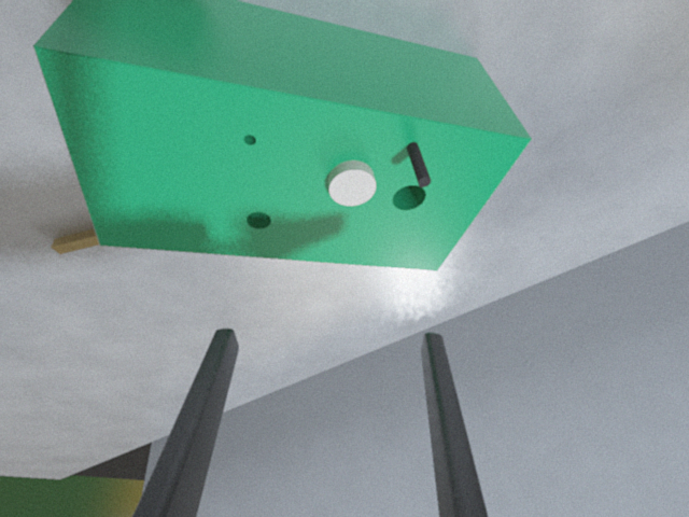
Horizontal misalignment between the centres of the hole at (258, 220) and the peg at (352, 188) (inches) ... 2.0
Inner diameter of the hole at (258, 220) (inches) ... 0.5
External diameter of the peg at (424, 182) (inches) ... 0.2
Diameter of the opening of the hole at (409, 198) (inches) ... 0.6
